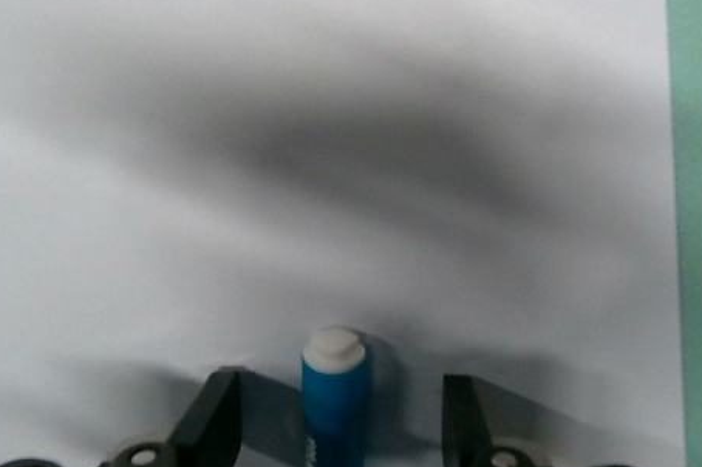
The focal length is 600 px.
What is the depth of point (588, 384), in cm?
15.3
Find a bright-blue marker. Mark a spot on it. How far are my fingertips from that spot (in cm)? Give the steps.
Where the fingertips would meet: at (343, 407), depth ≈ 16.4 cm
Bright-blue marker: at (333, 435), depth ≈ 14.6 cm
Forward = object depth - fingertip depth = 14.6 - 16.4 = -1.8 cm
Right of the fingertips ≈ -0.1 cm
Down from the fingertips ≈ 0.0 cm
Distance = sqrt(forward^2 + right^2 + down^2) = sqrt((-1.8)^2 + (-0.1)^2 + 0.0^2) = 1.8 cm
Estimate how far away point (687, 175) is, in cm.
14.1
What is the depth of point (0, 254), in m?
0.154
